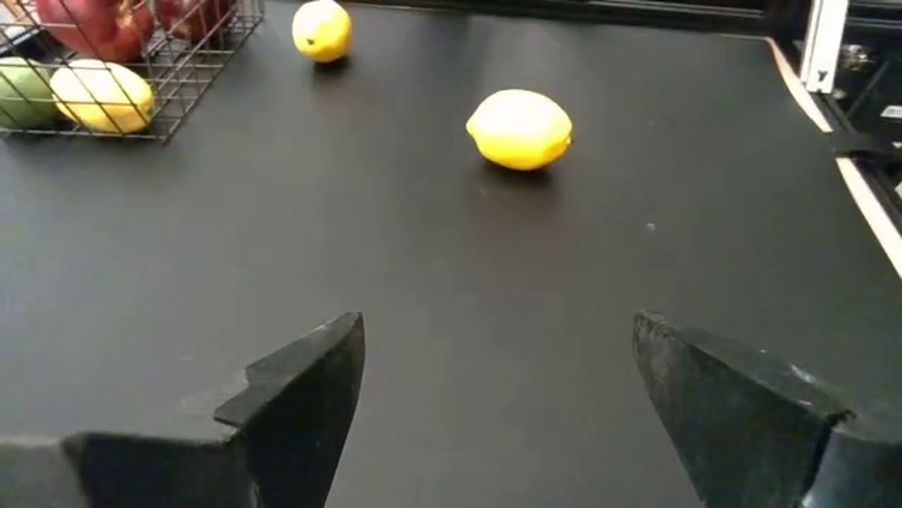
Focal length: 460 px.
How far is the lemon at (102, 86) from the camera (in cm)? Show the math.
Actual size ~ 5.1 cm
Endpoints: (102, 61), (102, 131)
Size in pixels = 131 - 61 = 70 px
Distance = focal length * actual size / size in pixels = 460 * 5.1 / 70 = 33.5 cm
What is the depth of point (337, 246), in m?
0.28
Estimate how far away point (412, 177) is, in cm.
32.8
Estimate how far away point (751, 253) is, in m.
0.29
